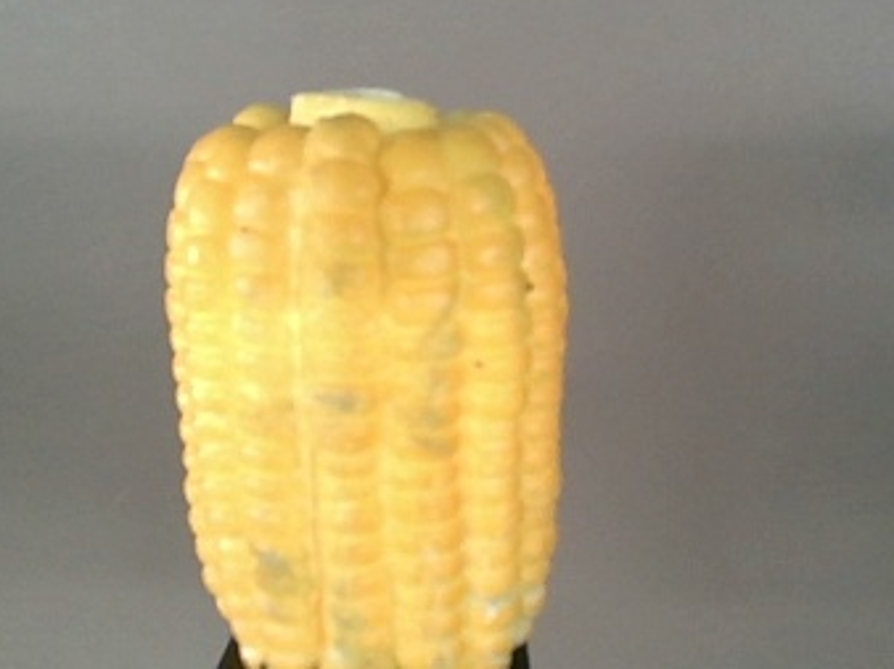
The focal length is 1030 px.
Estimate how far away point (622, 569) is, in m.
0.386
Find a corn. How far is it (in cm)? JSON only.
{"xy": [363, 241], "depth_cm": 10.8}
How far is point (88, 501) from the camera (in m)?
0.393
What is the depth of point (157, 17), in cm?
33.9
